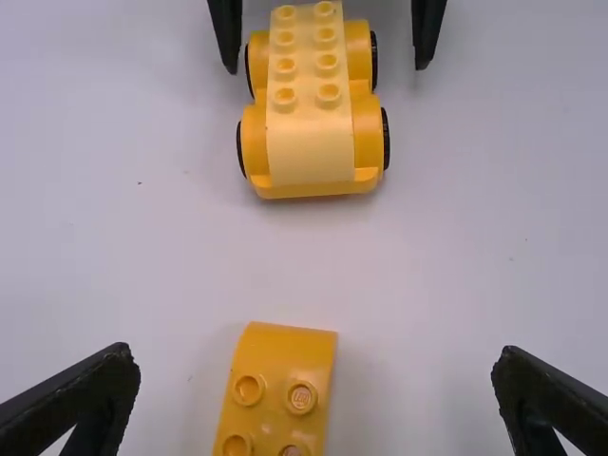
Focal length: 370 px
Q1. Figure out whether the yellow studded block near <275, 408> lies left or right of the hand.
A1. From what I can see, left.

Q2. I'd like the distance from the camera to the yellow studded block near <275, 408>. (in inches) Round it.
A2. 4 inches from the camera.

